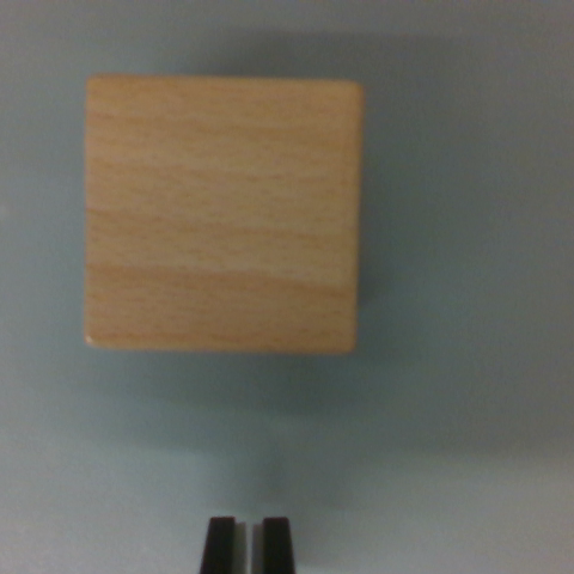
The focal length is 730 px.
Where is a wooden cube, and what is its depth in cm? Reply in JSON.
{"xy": [224, 179], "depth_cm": 11.6}
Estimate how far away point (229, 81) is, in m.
0.115
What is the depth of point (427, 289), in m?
0.161
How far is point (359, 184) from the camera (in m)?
0.117
